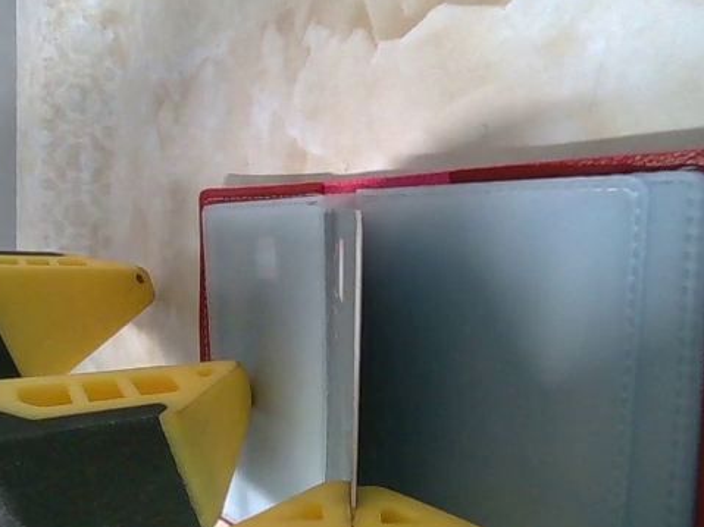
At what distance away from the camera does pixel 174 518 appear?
12.4 cm

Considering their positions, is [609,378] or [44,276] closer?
[609,378]

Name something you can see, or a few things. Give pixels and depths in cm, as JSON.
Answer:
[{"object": "card holder", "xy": [515, 380], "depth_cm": 9.0}]

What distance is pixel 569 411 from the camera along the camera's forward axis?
0.08 m

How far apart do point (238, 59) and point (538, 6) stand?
0.352 ft

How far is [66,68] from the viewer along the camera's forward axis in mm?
362

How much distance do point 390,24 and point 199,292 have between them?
0.12 m

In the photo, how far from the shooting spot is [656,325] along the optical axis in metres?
0.07

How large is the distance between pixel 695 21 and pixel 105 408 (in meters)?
0.12

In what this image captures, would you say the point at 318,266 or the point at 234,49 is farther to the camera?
the point at 234,49

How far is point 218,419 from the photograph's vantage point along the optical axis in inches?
5.36

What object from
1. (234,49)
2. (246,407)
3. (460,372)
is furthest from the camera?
(234,49)

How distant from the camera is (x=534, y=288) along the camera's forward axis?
0.287 ft

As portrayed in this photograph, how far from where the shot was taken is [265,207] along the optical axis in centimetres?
14.6

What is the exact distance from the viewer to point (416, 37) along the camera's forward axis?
0.387ft

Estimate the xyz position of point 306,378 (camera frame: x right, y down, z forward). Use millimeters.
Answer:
(-11, 27, 136)

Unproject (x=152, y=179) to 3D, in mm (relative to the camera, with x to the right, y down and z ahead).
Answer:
(-82, -34, 240)

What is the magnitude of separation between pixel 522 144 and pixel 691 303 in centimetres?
3.9
